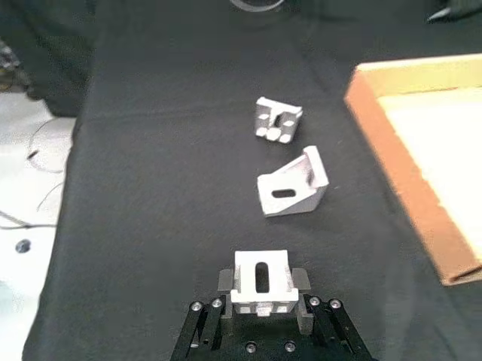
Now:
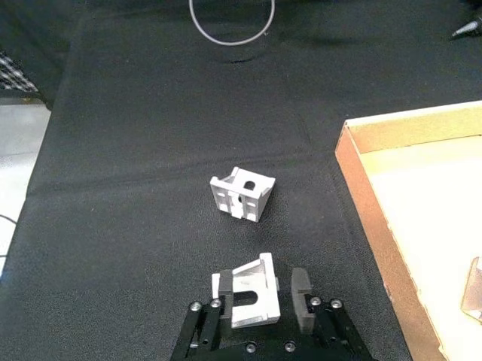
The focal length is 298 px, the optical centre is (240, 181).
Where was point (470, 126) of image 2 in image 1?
[448, 80]
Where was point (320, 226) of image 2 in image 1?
[339, 149]
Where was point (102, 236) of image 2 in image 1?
[157, 155]
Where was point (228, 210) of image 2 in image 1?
[264, 133]
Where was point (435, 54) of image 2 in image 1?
[417, 32]
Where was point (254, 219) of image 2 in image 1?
[288, 139]
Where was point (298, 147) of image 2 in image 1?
[315, 94]
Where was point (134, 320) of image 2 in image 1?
[196, 214]
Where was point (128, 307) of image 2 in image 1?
[189, 205]
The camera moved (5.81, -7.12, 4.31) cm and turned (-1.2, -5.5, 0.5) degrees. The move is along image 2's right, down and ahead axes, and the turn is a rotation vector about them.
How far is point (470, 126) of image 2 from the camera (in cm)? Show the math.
In image 1: (448, 80)
Lens distortion: small
Corrected for the turn = (448, 80) rotated by (1.2, 5.5, -0.5) degrees = (495, 63)
Shift in y = 63 − 126 = -63 px
Pixels from centre = 63 − 181 = -118 px
Depth = (focal length × move down − pixels from centre × move ahead) ÷ shift = (298 × (-7.12) − (-118) × 4.31) ÷ (-63) = (-2121.76 − (-508.58)) ÷ (-63) = -1613.18 ÷ (-63) = 25.6 cm
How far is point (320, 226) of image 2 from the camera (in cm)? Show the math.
In image 1: (339, 149)
Lens distortion: small
Corrected for the turn = (339, 149) rotated by (1.2, 5.5, -0.5) degrees = (372, 140)
Shift in y = 140 − 226 = -86 px
Pixels from centre = 140 − 181 = -41 px
Depth = (focal length × move down − pixels from centre × move ahead) ÷ shift = (298 × (-7.12) − (-41) × 4.31) ÷ (-86) = (-2121.76 − (-176.71)) ÷ (-86) = -1945.05 ÷ (-86) = 22.6 cm
